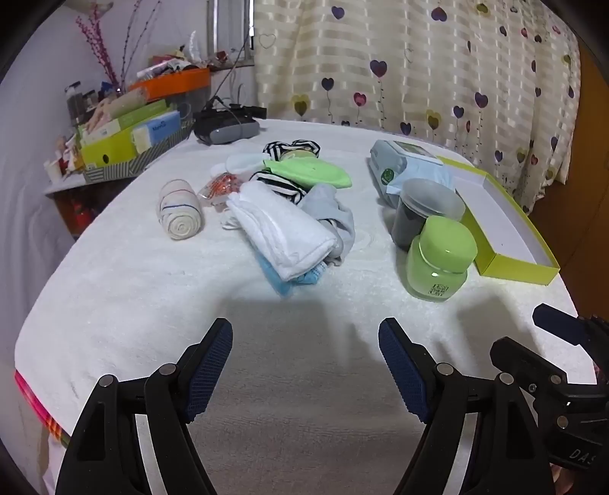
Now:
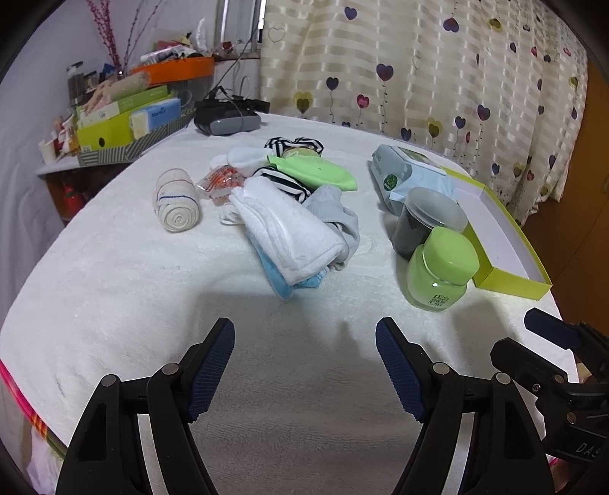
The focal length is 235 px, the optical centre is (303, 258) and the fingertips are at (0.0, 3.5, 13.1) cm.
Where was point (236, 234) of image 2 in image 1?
[237, 237]
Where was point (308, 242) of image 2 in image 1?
[300, 239]
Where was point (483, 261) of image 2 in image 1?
[483, 247]
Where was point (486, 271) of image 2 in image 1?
[489, 258]
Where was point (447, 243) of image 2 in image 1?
[442, 230]
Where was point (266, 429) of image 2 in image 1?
[265, 422]
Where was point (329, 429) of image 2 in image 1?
[327, 421]
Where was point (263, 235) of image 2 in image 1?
[258, 236]
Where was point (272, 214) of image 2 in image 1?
[266, 216]
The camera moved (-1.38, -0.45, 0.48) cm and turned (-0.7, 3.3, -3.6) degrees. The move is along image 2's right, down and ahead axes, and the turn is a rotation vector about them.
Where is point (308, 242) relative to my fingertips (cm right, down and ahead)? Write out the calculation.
Same point in image 1: (300, 239)
Lens distortion: small
Corrected for the turn = (300, 239) rotated by (0.7, -3.3, 3.6) degrees = (288, 235)
Disparity in x = 288 - 308 = -20 px
Pixels from centre = 288 - 303 = -15 px
Depth = (focal length * move right - pixels from centre * move ahead) / disparity = (235 * (-1.38) - (-15) * 0.48) / (-20) = (-324.3 - (-7.2)) / (-20) = -317.1 / (-20) = 15.9 cm
Right of the camera = (x - centre x) * depth / focal length = (308 - 303) * 15.9 / 235 = 0.3 cm
Down from the camera = (y - centre y) * depth / focal length = (242 - 258) * 15.9 / 235 = -1.1 cm
Offset = (right, down, depth) - fingertips = (0.3, -1.1, 15.9) - (0.0, 3.5, 13.1) = (0.3, -4.6, 2.8) cm
Would closing now pinch that exact spot? no
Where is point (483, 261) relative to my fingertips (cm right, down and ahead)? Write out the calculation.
Same point in image 1: (483, 247)
Lens distortion: too large to triangulate
Estimated depth ≈ 20.3 cm
Right of the camera ≈ 19.7 cm
Down from the camera ≈ 0.3 cm
Offset = (right, down, depth) - fingertips = (19.7, 0.3, 20.3) - (0.0, 3.5, 13.1) = (19.7, -3.2, 7.2) cm
Would closing now pinch that exact spot? no
